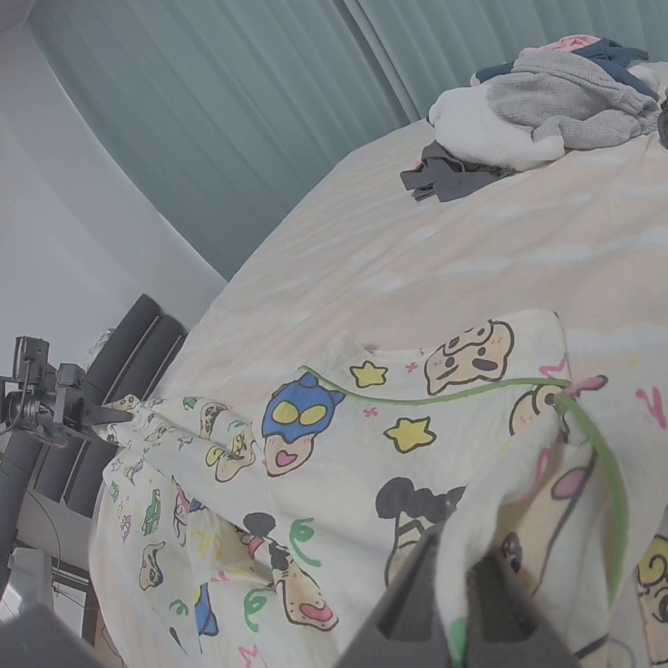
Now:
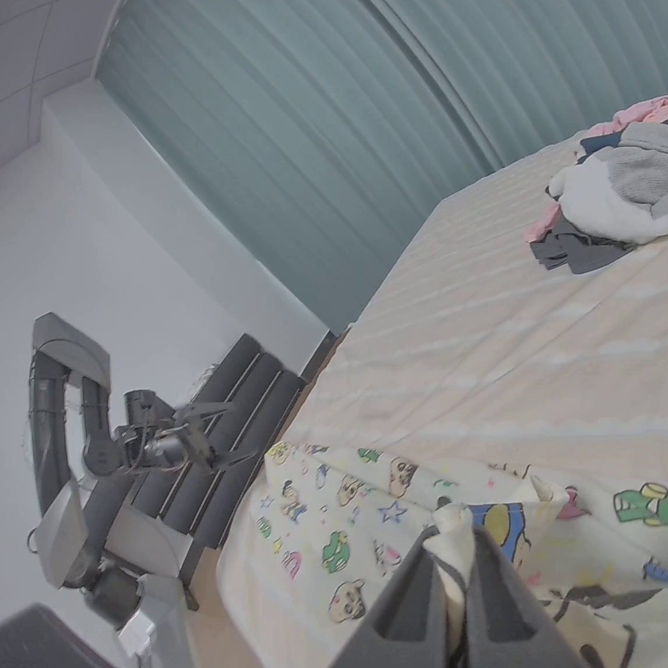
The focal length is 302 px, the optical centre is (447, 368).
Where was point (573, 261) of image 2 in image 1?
[441, 189]
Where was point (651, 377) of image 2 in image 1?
[488, 296]
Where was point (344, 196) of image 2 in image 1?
[254, 144]
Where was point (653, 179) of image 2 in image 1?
[540, 103]
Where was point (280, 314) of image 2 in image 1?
[181, 273]
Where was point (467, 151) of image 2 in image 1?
[386, 104]
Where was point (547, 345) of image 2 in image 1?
[384, 270]
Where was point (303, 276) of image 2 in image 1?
[208, 231]
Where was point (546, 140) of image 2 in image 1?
hidden
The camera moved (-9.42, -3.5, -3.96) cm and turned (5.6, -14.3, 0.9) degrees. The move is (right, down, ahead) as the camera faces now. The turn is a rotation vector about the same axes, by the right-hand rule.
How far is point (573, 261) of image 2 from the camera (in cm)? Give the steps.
Match in image 1: (441, 189)
Lens distortion: too large to triangulate
Depth by eye: about 36.1 cm
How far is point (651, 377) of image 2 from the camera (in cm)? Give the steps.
Match in image 1: (488, 296)
Lens distortion: too large to triangulate
Depth by eye: about 21.6 cm
